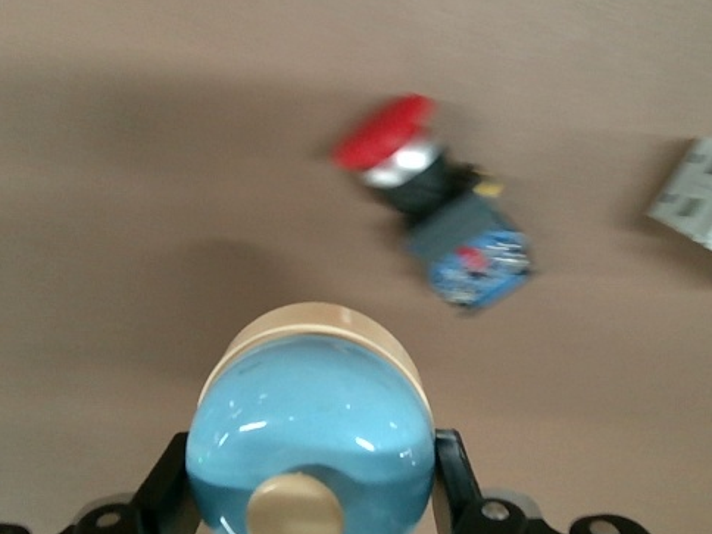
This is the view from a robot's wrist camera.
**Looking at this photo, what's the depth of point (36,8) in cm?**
About 19.8 cm.

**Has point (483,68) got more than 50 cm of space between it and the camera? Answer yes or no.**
No

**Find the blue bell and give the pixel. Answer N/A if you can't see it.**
(311,440)

